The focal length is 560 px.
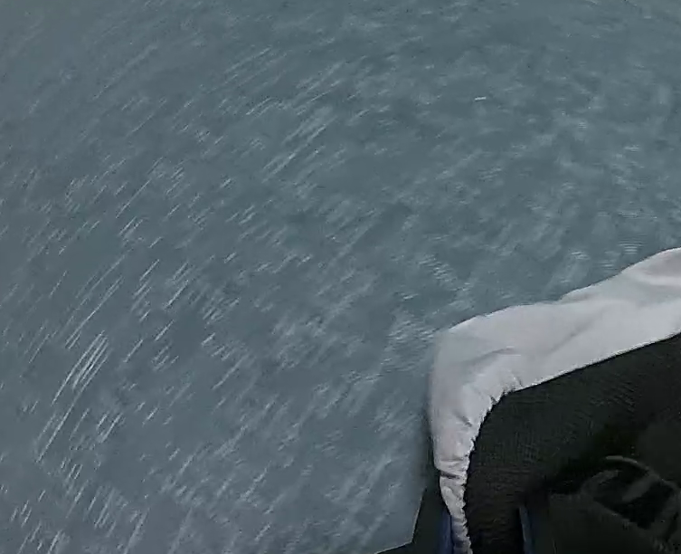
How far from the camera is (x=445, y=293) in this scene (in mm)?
218

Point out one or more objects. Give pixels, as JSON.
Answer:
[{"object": "jacket cuff", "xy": [477, 464]}]

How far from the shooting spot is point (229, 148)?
0.873ft

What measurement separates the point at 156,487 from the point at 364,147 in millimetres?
174

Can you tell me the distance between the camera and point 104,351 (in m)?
0.215

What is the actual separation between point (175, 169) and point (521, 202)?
16.4cm

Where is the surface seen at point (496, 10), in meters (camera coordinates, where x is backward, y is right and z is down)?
(-0.327, 0.091, -0.179)

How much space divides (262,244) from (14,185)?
157 mm

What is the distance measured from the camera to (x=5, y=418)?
20.3cm

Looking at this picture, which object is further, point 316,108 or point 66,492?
point 316,108

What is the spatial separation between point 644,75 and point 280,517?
319 mm

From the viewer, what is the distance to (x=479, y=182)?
0.814 ft

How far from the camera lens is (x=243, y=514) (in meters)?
0.179

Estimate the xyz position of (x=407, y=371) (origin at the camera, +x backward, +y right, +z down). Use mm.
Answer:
(-201, 24, 35)

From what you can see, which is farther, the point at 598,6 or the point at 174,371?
the point at 598,6

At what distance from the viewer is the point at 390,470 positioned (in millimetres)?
183

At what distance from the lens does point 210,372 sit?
20.7 centimetres

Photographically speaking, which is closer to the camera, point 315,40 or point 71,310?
point 71,310
